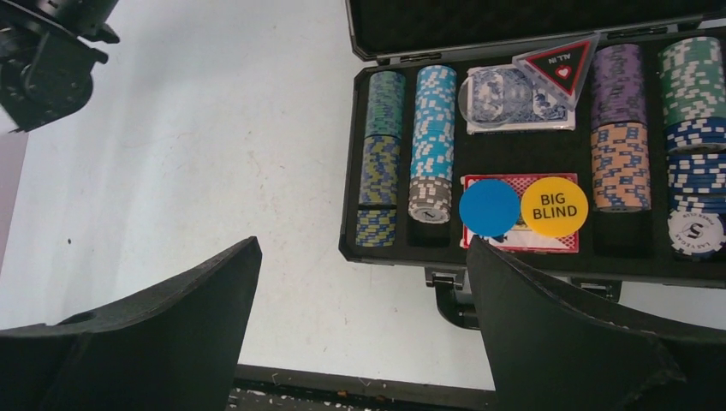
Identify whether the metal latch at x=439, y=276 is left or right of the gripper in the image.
Right, no doubt.
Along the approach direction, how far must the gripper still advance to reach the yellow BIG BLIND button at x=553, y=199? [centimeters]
It's 11.1 centimeters.
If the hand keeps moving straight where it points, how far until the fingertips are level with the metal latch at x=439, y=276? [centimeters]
Looks like 8.3 centimeters.
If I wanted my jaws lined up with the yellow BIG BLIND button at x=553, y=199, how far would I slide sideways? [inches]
Looks like 6.1 inches to the right.
